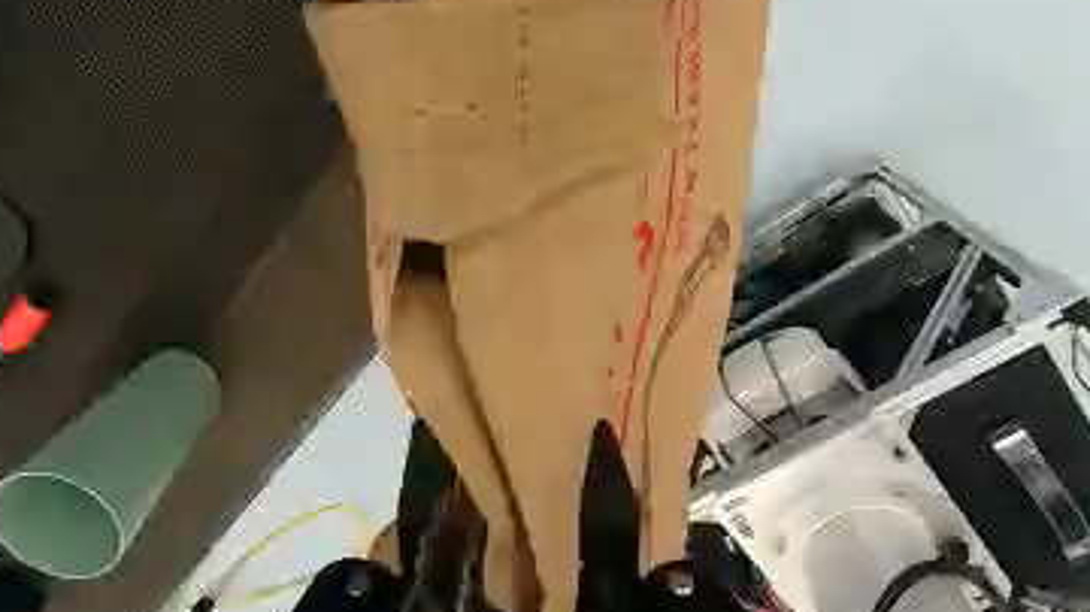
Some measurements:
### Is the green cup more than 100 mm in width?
no

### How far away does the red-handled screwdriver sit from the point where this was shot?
578 mm

